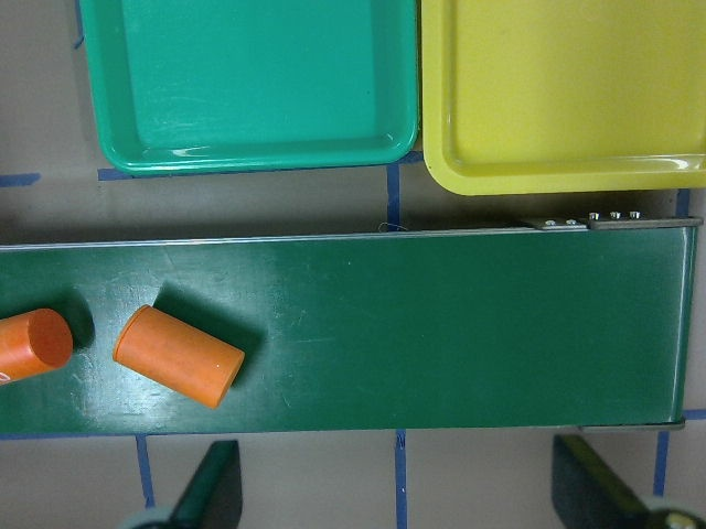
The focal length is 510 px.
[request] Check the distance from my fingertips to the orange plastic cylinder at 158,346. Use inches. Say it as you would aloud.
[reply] ten inches
